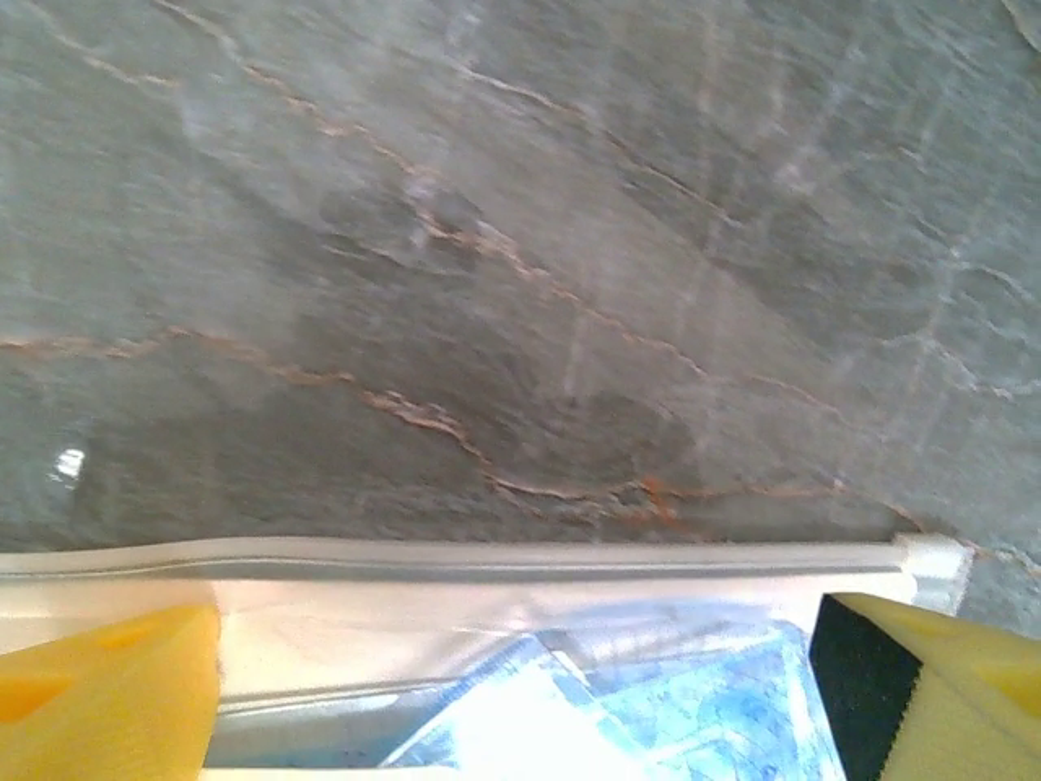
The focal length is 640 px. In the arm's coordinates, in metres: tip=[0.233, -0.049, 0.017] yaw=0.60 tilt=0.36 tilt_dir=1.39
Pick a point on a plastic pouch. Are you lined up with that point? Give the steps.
Plastic pouch: at (537, 643)
Going straight down, the gripper lands at: (504, 593)
Gap right in the image ≈ 0.005 m
Gap up in the image ≈ -0.010 m
Image right, in the arm's axes = (cos(yaw), sin(yaw)) = (cos(0.60), sin(0.60)) = (0.825, 0.565)
Image up, in the arm's axes = (-sin(yaw), cos(yaw)) = (-0.565, 0.825)
Move = gap right × image right + gap up × image up = 0.005 × (0.825, 0.565) + (-0.010) × (-0.565, 0.825) = (0.010, -0.005) m
Goal = tip + move = (0.233, -0.049) + (0.010, -0.005) = (0.243, -0.054) m
Length of the move = √(0.010² + (-0.005)²) = 0.011 m
Lined up (within 0.02 m)? 0.011 < 0.02, so yes
